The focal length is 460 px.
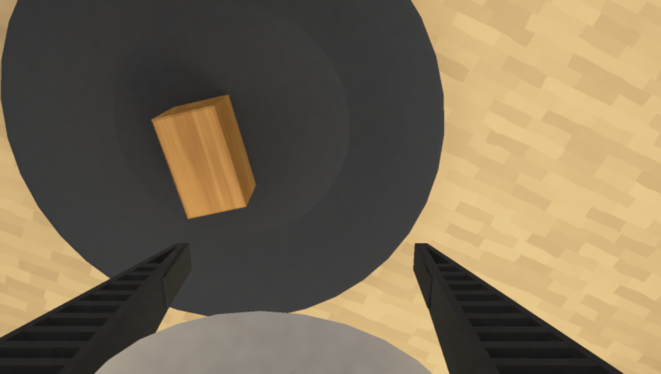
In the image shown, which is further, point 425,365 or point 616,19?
point 425,365

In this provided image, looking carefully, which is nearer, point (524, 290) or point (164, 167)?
point (164, 167)

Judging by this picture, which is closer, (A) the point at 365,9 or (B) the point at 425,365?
(A) the point at 365,9

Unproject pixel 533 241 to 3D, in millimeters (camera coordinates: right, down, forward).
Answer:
(137, 37, 307)

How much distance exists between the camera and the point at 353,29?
25.0 centimetres

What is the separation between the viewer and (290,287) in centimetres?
29.9

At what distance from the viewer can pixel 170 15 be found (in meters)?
0.254

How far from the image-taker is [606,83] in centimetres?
27.1

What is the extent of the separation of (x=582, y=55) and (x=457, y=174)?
0.321 feet

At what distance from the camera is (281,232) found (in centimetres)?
30.0

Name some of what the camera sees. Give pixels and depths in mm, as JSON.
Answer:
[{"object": "block", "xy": [206, 156], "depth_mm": 244}, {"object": "plate", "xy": [298, 114], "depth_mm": 274}]

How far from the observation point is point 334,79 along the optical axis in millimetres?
266

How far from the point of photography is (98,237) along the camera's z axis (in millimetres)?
287

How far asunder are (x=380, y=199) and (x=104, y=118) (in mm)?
174

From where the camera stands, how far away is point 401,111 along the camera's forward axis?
26.2cm

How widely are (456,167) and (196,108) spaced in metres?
0.161

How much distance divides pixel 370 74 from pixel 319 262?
0.123 m

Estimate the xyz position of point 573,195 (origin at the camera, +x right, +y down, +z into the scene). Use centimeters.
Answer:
(15.7, 0.5, 29.6)
